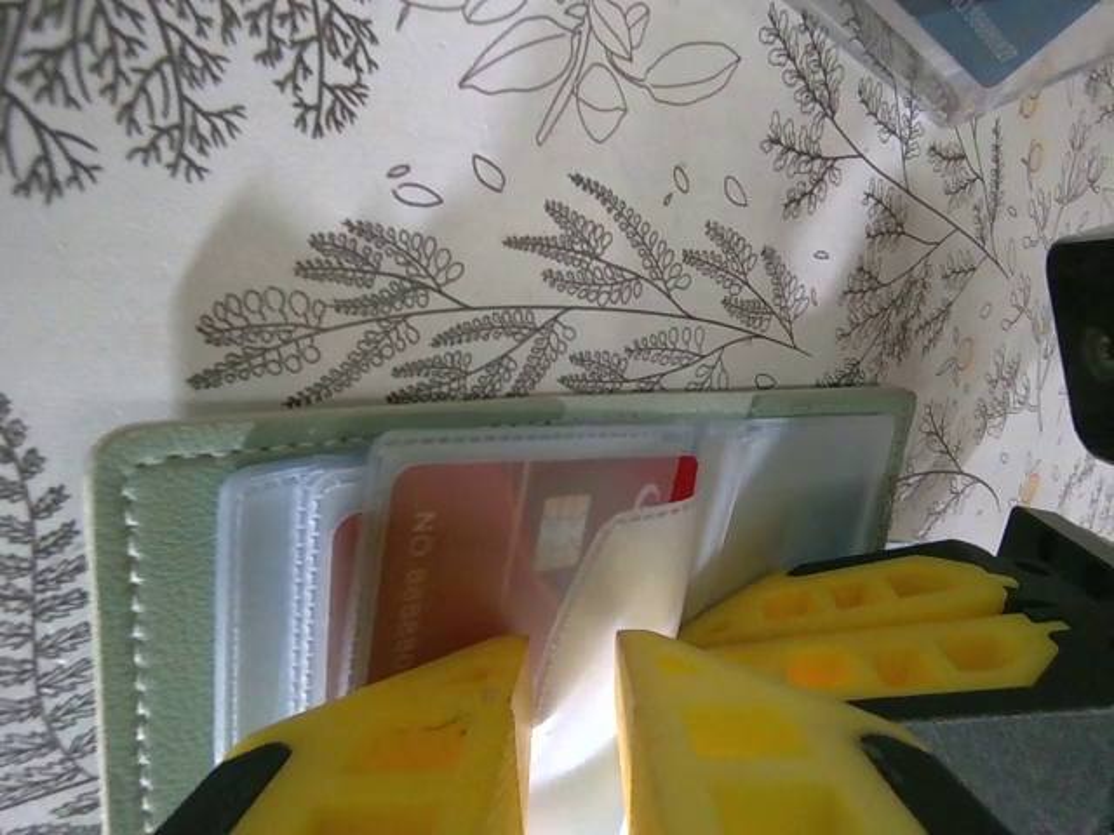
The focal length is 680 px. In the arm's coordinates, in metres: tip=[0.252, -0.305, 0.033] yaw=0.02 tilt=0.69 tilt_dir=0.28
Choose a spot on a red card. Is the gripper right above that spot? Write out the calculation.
Red card: at (505, 531)
Where the gripper would land: (550, 647)
Offset right in the image ≈ -0.007 m
Offset up in the image ≈ 0.020 m
Image right, in the arm's axes = (cos(yaw), sin(yaw)) = (cos(0.02), sin(0.02)) = (1.000, 0.020)
Image up, in the arm's axes = (-sin(yaw), cos(yaw)) = (-0.020, 1.000)
Move = offset right × image right + offset up × image up = -0.007 × (1.000, 0.020) + 0.020 × (-0.020, 1.000) = (-0.007, 0.020) m
New position = tip + move = (0.252, -0.305) + (-0.007, 0.020) = (0.245, -0.285) m
Length of the move = √((-0.007)² + 0.020²) = 0.021 m
Lined up (within 0.02 m)? 0.021 ≥ 0.02, so no
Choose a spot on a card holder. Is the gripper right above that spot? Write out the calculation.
Card holder: at (157, 557)
Where the gripper would land: (550, 647)
Offset right in the image ≈ -0.045 m
Offset up in the image ≈ 0.025 m
Image right, in the arm's axes = (cos(yaw), sin(yaw)) = (cos(0.02), sin(0.02)) = (1.000, 0.020)
Image up, in the arm's axes = (-sin(yaw), cos(yaw)) = (-0.020, 1.000)
Move = offset right × image right + offset up × image up = -0.045 × (1.000, 0.020) + 0.025 × (-0.020, 1.000) = (-0.045, 0.024) m
New position = tip + move = (0.252, -0.305) + (-0.045, 0.024) = (0.207, -0.281) m
Length of the move = √((-0.045)² + 0.024²) = 0.051 m
Lined up (within 0.02 m)? 0.051 ≥ 0.02, so no
